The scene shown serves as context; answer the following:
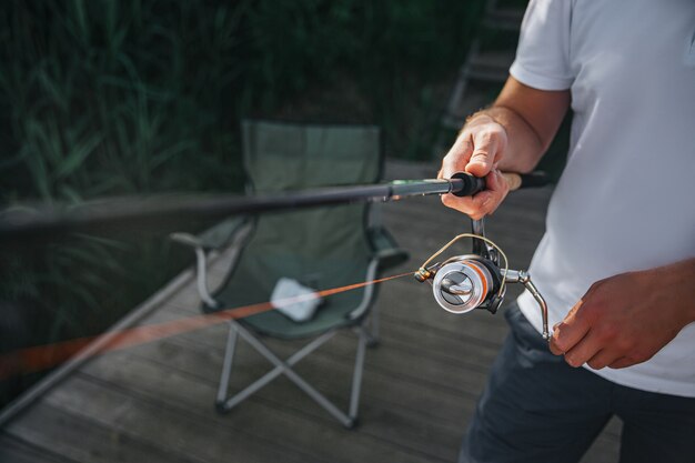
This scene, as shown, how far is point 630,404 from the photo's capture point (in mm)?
1029

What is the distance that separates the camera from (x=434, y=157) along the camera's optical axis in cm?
473

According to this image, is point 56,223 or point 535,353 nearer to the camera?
point 56,223

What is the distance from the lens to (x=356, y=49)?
16.2ft

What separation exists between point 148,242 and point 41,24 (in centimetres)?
151

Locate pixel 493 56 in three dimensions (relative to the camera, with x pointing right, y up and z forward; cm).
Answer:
(143, 172, 521)

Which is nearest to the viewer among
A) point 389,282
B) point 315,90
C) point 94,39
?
point 389,282

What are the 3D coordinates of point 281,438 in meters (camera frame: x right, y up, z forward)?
(-0.26, -0.80, 2.05)

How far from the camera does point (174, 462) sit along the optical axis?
6.44 ft

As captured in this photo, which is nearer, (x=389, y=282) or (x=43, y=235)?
(x=43, y=235)

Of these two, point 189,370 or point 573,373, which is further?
point 189,370

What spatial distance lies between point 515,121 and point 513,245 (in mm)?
2448

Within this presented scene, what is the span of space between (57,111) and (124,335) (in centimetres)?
187

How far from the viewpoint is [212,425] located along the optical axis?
6.88ft

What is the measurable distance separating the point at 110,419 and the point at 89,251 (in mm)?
1434

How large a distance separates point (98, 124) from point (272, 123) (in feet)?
5.14

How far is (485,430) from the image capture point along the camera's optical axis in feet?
3.91

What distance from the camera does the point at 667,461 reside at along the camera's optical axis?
1021 millimetres

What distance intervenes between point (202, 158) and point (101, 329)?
1578 millimetres

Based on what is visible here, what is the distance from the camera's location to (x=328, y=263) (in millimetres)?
2639

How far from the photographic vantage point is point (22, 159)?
313cm

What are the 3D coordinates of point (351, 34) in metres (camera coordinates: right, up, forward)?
(0.04, 1.79, 4.85)

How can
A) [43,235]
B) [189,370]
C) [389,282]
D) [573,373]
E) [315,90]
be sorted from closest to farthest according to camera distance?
[43,235] < [573,373] < [189,370] < [389,282] < [315,90]
